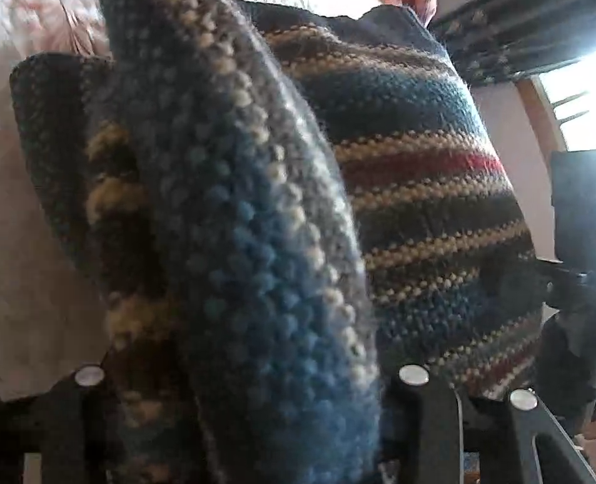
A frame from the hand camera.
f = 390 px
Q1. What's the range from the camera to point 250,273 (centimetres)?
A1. 6.0 centimetres

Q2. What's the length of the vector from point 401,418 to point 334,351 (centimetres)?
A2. 3.0 centimetres

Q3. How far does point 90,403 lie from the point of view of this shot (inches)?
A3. 2.8 inches

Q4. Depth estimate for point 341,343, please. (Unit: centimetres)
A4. 6.5 centimetres

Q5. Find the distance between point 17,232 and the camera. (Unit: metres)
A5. 0.118 metres

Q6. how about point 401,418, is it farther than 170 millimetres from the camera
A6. no

